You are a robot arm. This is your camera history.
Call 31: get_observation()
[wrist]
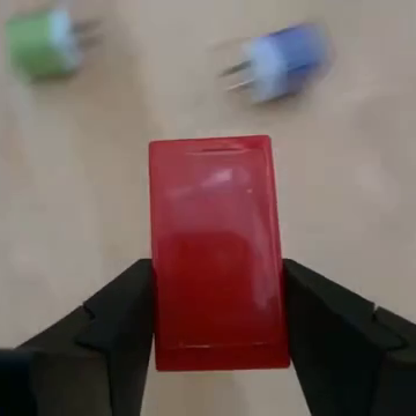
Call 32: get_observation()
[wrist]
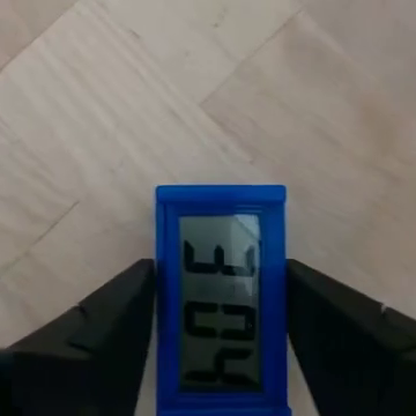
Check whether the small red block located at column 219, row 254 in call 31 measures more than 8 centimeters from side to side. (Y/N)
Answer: N
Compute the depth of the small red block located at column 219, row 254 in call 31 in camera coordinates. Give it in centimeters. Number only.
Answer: 9.9
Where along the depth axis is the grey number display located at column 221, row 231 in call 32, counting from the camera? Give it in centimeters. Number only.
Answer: 9.7
